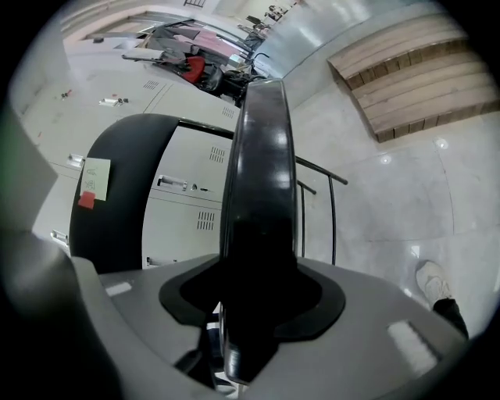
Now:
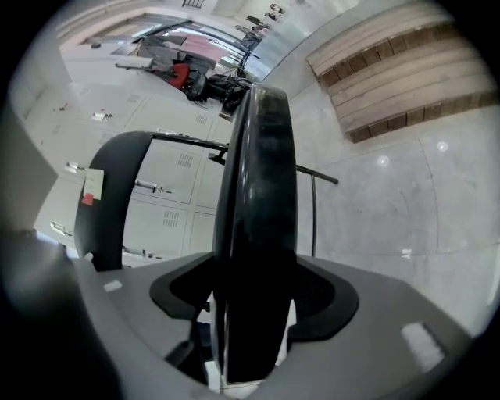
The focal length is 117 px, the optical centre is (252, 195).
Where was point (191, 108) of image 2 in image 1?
[216, 100]
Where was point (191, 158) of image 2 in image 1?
[223, 152]
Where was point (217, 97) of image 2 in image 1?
[231, 93]
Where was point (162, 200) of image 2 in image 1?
[193, 199]
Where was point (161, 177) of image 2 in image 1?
[191, 172]
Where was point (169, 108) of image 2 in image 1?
[193, 98]
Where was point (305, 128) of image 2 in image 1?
[327, 127]
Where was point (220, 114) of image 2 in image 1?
hidden
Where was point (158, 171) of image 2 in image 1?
[185, 165]
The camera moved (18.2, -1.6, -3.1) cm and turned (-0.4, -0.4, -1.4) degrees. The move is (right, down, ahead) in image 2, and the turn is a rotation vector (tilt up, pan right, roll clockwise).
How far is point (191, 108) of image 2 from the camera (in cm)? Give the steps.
Match in image 1: (216, 100)
Lens distortion: too large to triangulate
Estimated depth ≈ 56.7 cm
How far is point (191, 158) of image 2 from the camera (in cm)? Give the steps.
Match in image 1: (223, 152)
Lens distortion: too large to triangulate
Estimated depth ≈ 54.7 cm
